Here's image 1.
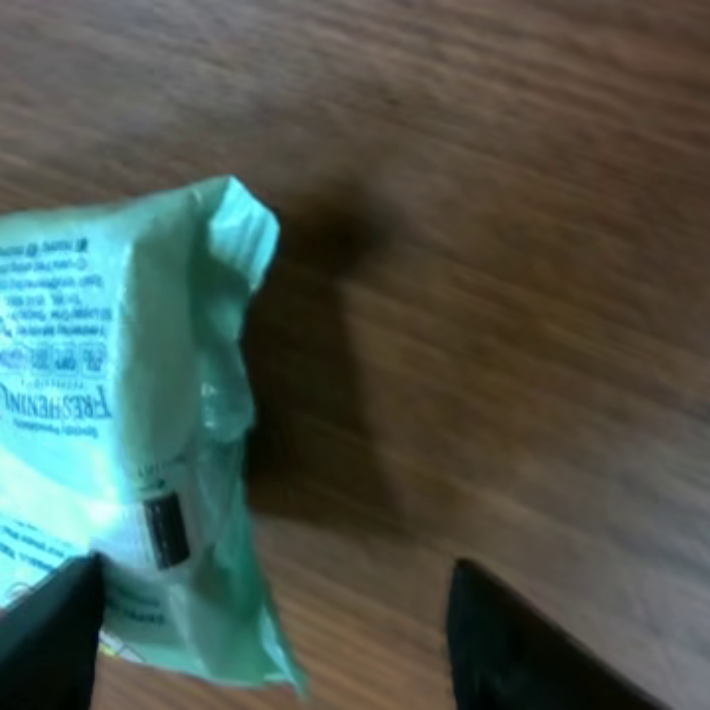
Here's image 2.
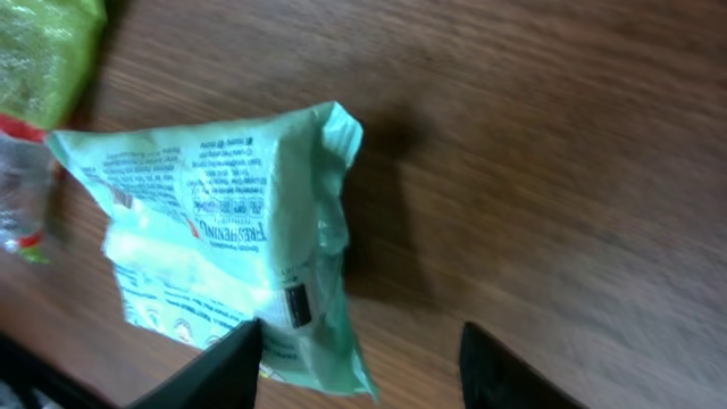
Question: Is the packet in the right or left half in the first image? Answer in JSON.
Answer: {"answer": "left"}

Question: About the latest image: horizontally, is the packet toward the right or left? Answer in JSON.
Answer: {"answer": "left"}

